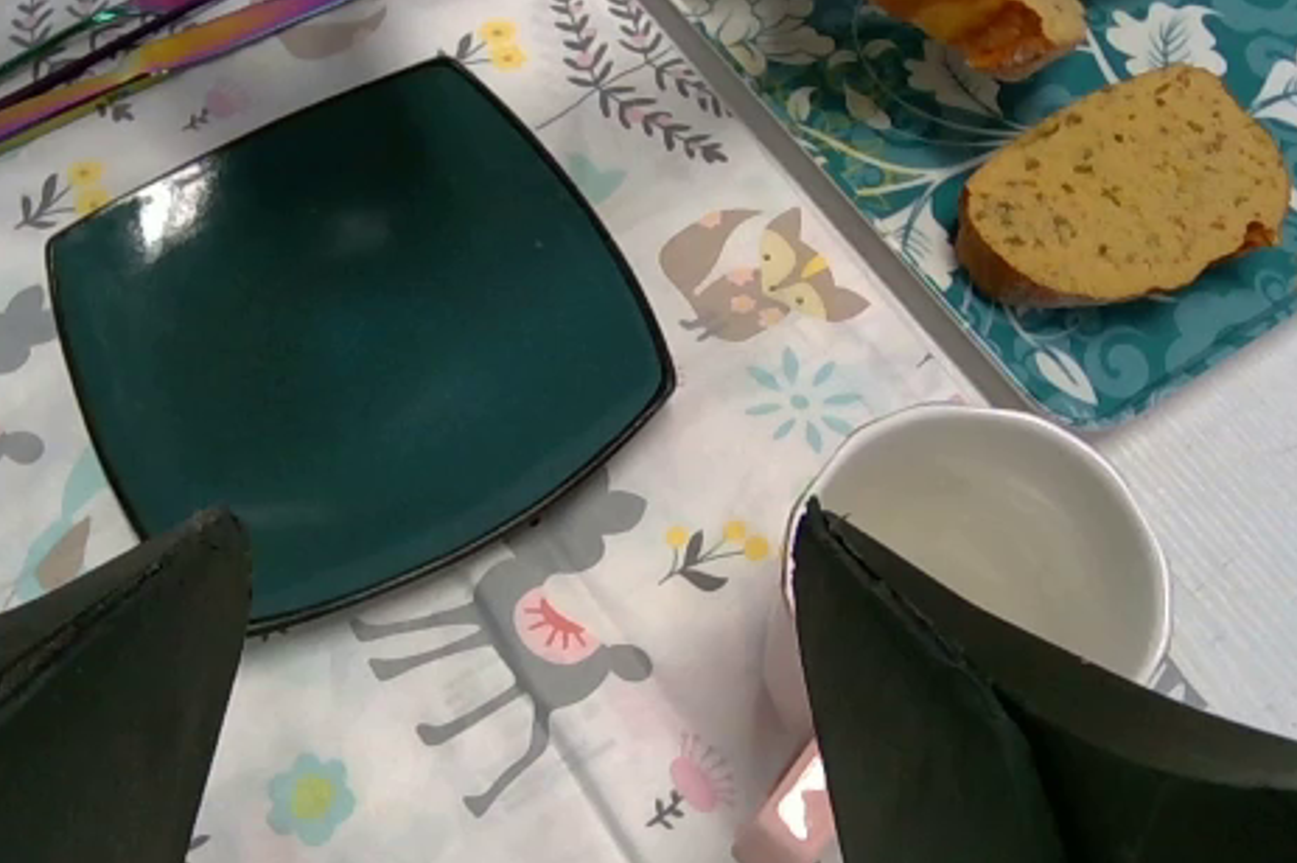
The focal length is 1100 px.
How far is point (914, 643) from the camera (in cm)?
10.0
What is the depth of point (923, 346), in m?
0.385
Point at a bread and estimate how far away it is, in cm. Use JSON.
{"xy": [1147, 180], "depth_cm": 37.7}
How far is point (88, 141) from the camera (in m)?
0.441
